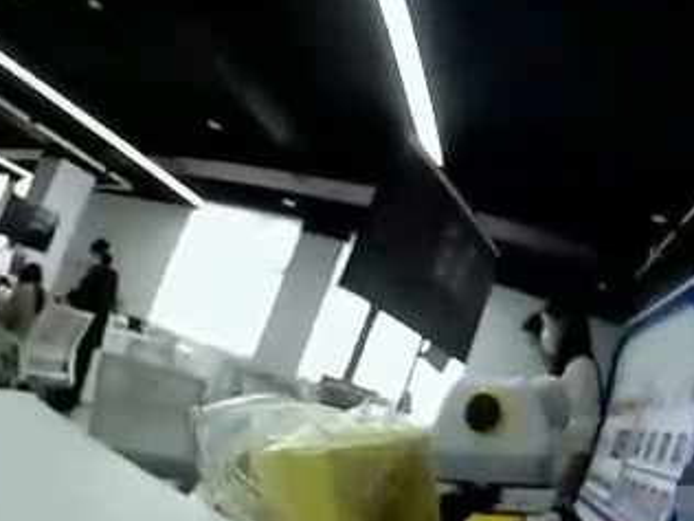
Let me check the distance from the spot at (73, 225) to the spot at (165, 513).
(A) 2.78 metres (B) 4.02 metres (C) 5.81 metres
(C) 5.81 metres
Let me check the distance from the spot at (490, 260) to the spot at (284, 337).
(A) 3.74 metres (B) 7.95 metres (C) 16.90 metres
(A) 3.74 metres
Let me check the distance from the spot at (668, 337) to the spot at (398, 484).
(A) 12.47 metres (B) 24.43 metres (C) 3.25 metres (D) 6.37 metres
(C) 3.25 metres
Quick one: the spot at (75, 56) or the spot at (398, 484), which is farther out from the camera?
(A) the spot at (75, 56) (B) the spot at (398, 484)
(A) the spot at (75, 56)
What is the depth value of the spot at (668, 337)?
(A) 2.54 metres (B) 1.49 metres (C) 4.33 metres (D) 7.39 metres
(A) 2.54 metres
From where this photo was taken, how far away is the spot at (284, 337)?
(A) 2.75 metres (B) 4.78 metres
(B) 4.78 metres
If I'm looking through this camera, how far away is the spot at (165, 513)?
(A) 0.71 metres (B) 0.18 metres (C) 0.09 metres (D) 0.35 metres
(A) 0.71 metres
